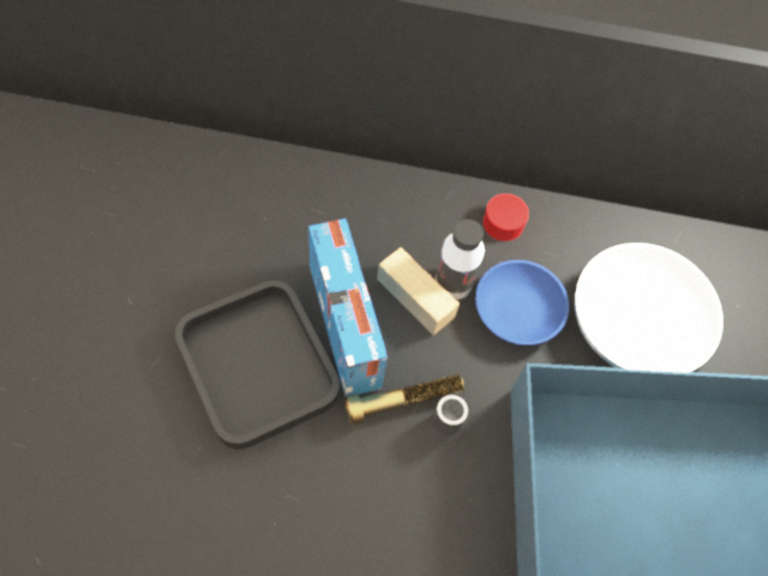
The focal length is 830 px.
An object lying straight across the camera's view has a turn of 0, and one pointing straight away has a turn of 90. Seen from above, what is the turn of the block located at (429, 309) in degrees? 47
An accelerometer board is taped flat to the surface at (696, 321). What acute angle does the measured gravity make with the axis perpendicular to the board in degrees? 35
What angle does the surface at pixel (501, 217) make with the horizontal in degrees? 1
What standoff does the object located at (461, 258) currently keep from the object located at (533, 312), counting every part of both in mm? 6
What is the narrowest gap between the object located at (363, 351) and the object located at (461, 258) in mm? 91
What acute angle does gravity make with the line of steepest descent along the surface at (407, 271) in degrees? 90
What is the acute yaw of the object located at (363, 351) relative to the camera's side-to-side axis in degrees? 74
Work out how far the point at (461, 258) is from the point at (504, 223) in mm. 118
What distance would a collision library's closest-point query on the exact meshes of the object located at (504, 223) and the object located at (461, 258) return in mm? 56
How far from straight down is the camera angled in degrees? 27
